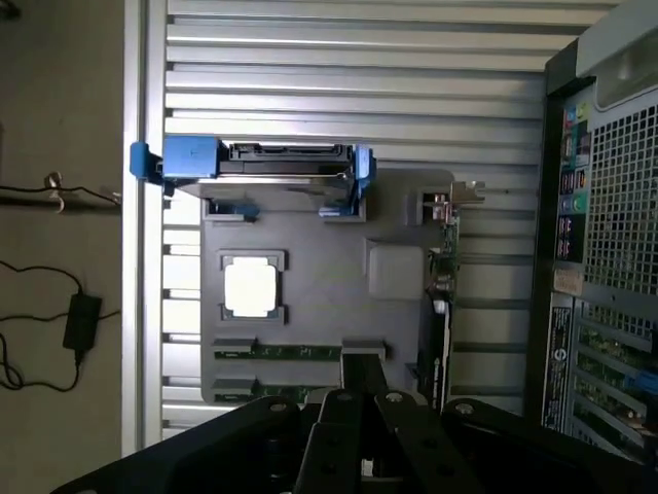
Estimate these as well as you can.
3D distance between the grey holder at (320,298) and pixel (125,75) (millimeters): 261
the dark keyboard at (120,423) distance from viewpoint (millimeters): Dark keyboard not visible.
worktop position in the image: (361,82)
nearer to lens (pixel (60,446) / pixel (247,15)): pixel (247,15)
